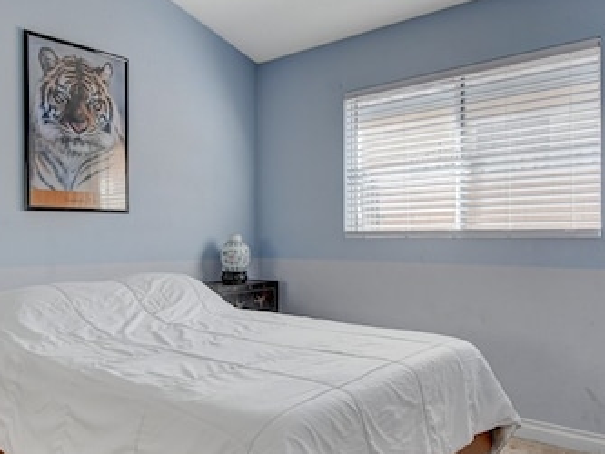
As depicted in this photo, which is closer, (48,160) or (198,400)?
(198,400)

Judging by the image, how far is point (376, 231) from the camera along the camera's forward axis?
11.8ft

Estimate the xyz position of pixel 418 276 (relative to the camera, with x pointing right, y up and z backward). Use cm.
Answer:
(71, -31, -338)

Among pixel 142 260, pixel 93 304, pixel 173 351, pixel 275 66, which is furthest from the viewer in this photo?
pixel 275 66

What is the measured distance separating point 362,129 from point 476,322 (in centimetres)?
147

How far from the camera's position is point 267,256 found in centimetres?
415

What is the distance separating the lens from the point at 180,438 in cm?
134

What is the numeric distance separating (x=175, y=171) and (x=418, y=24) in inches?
72.1

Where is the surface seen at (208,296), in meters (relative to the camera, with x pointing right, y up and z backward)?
(-0.56, -0.41, -3.03)

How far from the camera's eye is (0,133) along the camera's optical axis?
2647 millimetres

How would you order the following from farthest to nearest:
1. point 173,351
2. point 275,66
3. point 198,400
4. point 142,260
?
point 275,66
point 142,260
point 173,351
point 198,400

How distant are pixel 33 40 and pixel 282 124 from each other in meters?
1.87

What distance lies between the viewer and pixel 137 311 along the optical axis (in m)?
2.62

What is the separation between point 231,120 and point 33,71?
157cm

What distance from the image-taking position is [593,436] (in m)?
2.79

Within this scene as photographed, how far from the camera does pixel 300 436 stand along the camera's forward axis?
130 cm

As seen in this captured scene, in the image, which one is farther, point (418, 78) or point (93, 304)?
point (418, 78)

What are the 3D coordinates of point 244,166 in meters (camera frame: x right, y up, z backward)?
(-0.47, 0.48, -4.15)

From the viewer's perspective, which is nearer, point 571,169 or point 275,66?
point 571,169

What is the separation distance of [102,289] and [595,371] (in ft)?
8.31

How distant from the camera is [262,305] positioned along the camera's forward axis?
379cm

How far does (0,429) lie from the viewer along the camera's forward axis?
1.92 metres

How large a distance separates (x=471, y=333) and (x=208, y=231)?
188 cm
